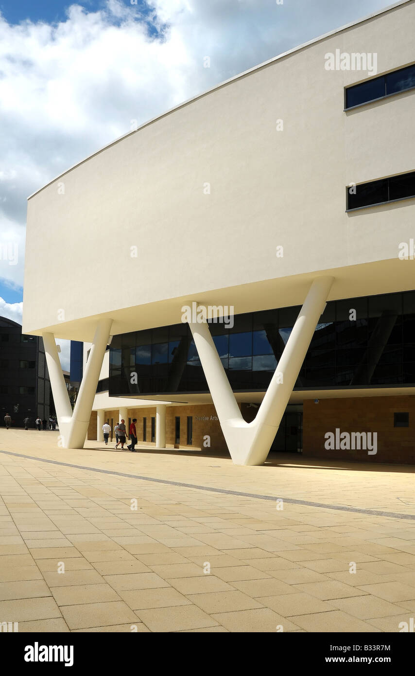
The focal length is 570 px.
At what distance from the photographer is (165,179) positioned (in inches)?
994

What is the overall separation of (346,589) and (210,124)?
2145 centimetres

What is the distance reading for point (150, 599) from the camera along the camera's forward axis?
4867 millimetres

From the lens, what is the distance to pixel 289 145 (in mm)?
20750

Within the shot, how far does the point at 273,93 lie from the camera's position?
21.4 m

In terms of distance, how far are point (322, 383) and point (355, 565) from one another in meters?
19.3

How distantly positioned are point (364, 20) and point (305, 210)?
6.41 metres

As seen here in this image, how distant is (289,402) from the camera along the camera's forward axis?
32844mm

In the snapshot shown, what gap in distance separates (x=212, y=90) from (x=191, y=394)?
49.2 ft

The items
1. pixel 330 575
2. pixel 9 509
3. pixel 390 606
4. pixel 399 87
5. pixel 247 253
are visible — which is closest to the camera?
pixel 390 606

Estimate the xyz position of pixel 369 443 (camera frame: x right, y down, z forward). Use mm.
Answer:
(7732, 5057, 27297)

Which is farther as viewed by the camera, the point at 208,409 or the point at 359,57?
the point at 208,409

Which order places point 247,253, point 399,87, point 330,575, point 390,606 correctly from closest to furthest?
point 390,606, point 330,575, point 399,87, point 247,253

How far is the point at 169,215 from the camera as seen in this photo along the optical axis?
24.9 meters

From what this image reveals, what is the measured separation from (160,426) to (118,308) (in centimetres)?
1607

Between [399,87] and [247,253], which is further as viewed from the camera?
[247,253]

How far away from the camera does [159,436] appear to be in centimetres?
4103

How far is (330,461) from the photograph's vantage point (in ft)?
89.1

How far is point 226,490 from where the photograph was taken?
42.7 feet

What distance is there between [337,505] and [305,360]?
1498 centimetres

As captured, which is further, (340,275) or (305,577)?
(340,275)

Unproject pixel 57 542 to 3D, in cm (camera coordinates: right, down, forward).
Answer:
(-184, 249, 697)

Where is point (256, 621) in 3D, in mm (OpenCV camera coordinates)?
(376, 2184, 4395)
